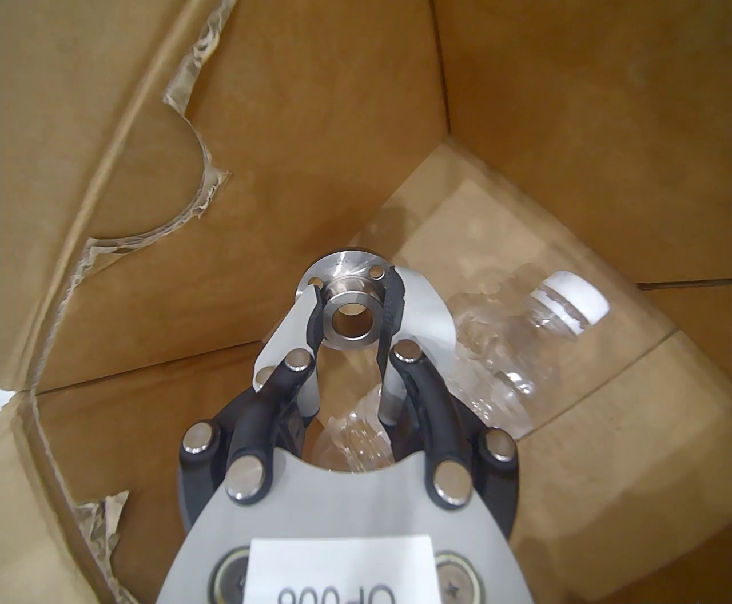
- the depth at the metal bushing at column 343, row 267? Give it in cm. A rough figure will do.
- 12 centimeters.
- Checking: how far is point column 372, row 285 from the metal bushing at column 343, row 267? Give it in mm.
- 15 millimeters.
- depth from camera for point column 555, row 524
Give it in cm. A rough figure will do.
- 16 centimeters.
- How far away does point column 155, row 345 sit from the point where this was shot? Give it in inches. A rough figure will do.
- 6 inches.
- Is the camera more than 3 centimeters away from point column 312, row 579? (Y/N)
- Y.
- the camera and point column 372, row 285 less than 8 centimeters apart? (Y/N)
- N.
